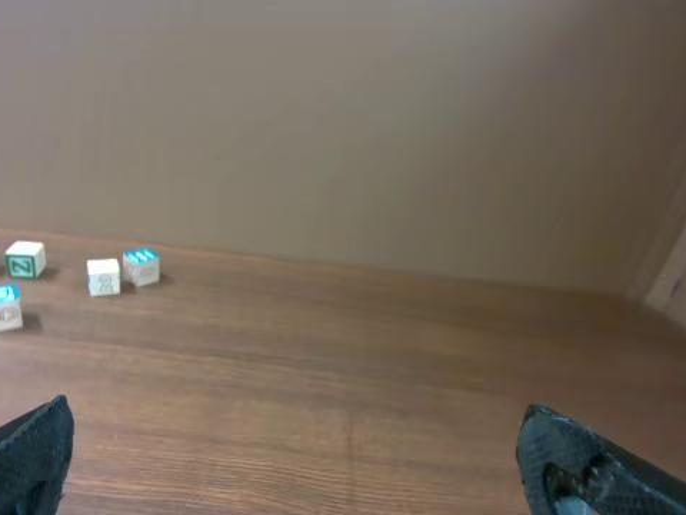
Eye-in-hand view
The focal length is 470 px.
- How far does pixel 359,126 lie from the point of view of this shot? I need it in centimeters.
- 58.5 cm
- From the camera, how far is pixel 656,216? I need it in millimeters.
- 681 mm
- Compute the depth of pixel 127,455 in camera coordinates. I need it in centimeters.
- 30.2 cm
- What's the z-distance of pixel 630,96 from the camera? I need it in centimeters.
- 60.7 cm
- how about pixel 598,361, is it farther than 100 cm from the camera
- no
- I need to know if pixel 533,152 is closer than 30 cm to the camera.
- no
